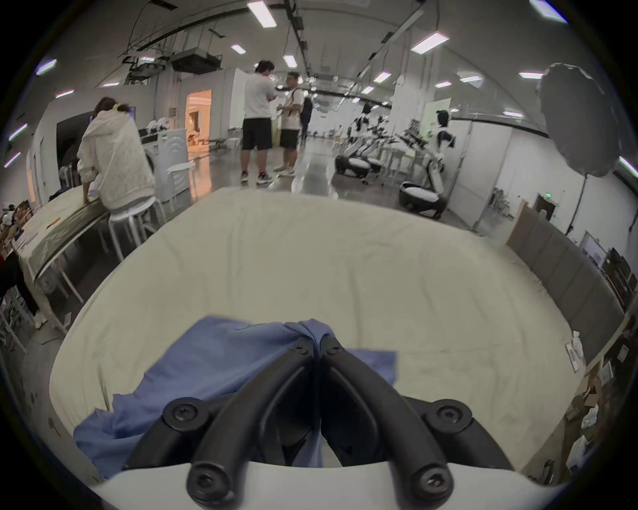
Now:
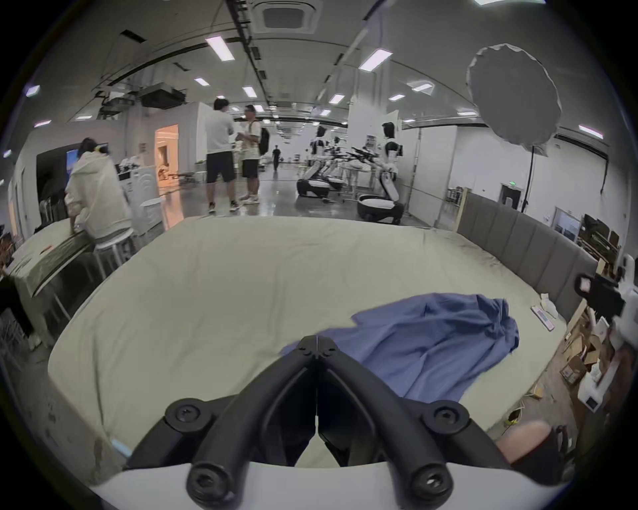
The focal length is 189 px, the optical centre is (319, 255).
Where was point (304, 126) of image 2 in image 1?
[342, 101]
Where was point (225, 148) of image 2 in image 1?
[264, 114]
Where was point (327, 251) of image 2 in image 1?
[401, 257]
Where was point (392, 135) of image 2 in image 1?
[445, 125]
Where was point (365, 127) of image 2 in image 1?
[410, 111]
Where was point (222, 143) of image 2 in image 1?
[260, 109]
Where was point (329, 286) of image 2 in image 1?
[416, 310]
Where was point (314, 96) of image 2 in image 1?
[356, 72]
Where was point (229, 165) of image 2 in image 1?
[267, 133]
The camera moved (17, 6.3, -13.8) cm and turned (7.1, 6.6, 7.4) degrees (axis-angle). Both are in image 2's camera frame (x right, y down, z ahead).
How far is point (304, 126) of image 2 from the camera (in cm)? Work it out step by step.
In image 1: (342, 101)
Lens distortion: too large to triangulate
Estimated depth ~ 661.3 cm
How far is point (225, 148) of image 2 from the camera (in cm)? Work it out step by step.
In image 1: (264, 114)
Lens distortion: too large to triangulate
Estimated depth ~ 218.4 cm
